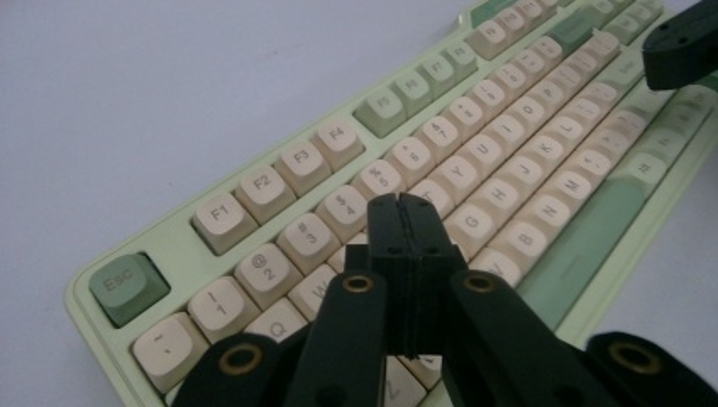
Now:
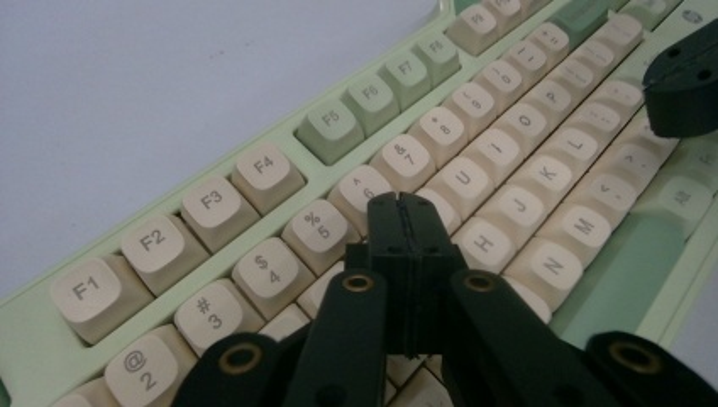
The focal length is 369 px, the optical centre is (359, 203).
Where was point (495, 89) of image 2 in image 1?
[505, 85]
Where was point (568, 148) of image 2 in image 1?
[561, 130]
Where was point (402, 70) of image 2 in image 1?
[434, 68]
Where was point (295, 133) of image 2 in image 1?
[354, 113]
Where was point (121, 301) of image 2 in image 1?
[242, 223]
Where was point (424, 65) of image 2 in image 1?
[451, 65]
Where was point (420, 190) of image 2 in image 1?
[451, 157]
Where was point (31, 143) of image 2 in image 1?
[127, 120]
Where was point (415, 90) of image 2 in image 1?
[445, 84]
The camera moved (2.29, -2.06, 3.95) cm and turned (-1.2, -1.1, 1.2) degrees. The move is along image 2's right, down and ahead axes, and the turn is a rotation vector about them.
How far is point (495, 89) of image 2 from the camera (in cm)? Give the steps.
Same point in image 1: (505, 85)
Lens distortion: small
Corrected for the turn = (505, 85) rotated by (1.2, 1.1, -1.2) degrees = (512, 72)
Shift in x = 512 − 495 = 17 px
Pixels from centre = 512 − 359 = 153 px
Depth = (focal length × move right − pixels from centre × move ahead) / shift = (369 × 2.29 − 153 × 3.95) / 17 = (845.01 − 604.35) / 17 = 240.66 / 17 = 14.2 cm
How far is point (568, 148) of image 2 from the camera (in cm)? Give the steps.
Same point in image 1: (561, 130)
Lens distortion: small
Corrected for the turn = (561, 130) rotated by (1.2, 1.1, -1.2) degrees = (570, 117)
Shift in y = 117 − 148 = -31 px
Pixels from centre = 117 − 203 = -86 px
Depth = (focal length × move down − pixels from centre × move ahead) / shift = (369 × (-2.06) − (-86) × 3.95) / (-31) = (-760.14 − (-339.7)) / (-31) = -420.44 / (-31) = 13.6 cm
